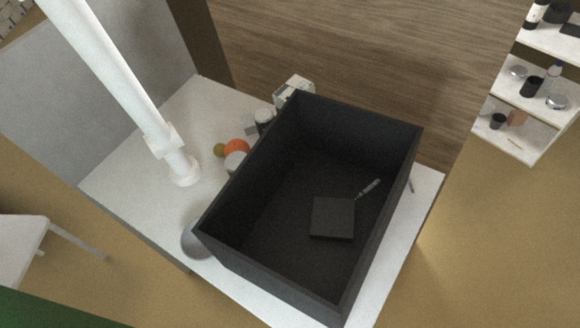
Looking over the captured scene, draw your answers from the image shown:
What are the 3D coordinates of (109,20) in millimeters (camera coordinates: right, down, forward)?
(-471, -375, 887)

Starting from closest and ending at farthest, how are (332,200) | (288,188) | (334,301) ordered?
(334,301) → (332,200) → (288,188)

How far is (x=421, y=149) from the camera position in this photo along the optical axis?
43.71 inches

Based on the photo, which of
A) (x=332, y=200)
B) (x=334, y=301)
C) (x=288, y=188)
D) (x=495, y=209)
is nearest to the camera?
(x=334, y=301)

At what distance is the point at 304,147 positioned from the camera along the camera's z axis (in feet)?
3.15

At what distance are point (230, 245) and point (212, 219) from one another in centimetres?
13.5

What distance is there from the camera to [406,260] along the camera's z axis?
1.62 metres

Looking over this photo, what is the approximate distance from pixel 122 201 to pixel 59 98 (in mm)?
307

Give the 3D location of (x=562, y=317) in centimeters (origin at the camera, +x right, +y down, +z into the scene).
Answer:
(113.5, 63.9, 141.3)

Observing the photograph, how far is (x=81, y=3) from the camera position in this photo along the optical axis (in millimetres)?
456

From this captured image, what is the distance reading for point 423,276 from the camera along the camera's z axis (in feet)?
5.15

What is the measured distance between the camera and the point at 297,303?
660 mm

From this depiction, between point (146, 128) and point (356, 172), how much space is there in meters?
0.52

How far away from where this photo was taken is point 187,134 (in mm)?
1055

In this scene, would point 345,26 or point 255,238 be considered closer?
point 255,238

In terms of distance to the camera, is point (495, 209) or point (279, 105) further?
point (495, 209)

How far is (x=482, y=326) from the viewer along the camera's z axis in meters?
1.43

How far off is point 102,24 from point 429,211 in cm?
127.6

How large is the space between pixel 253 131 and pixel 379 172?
38.6 centimetres

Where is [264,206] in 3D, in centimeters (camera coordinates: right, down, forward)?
(-6.5, 10.9, 86.2)

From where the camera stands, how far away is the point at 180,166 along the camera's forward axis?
2.945 ft

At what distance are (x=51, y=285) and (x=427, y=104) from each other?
1997 mm

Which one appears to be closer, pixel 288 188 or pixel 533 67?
pixel 288 188
